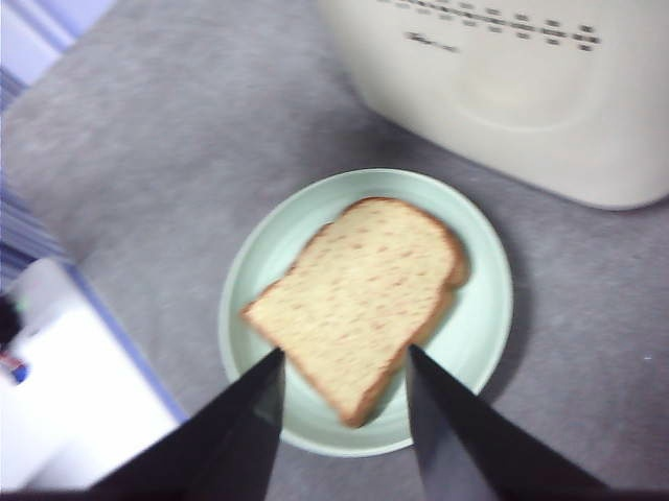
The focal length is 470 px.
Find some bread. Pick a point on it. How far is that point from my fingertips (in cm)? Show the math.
Where the fingertips would meet: pixel (346, 362), depth ≈ 12.3 cm
Bread: pixel (366, 292), depth ≈ 31.2 cm
Ahead = object depth - fingertip depth = 31.2 - 12.3 = 18.9 cm
Right of the fingertips ≈ 1.5 cm
Down from the fingertips ≈ -0.1 cm
Distance = √(ahead² + right² + down²) = √(18.9² + 1.5² + (-0.1)²) = 19.0 cm
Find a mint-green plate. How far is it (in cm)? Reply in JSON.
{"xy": [467, 341], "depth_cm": 29.8}
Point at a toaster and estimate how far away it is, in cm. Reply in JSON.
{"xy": [547, 93], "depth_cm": 22.9}
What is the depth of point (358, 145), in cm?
40.5
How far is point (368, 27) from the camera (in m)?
0.281
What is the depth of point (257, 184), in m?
0.426
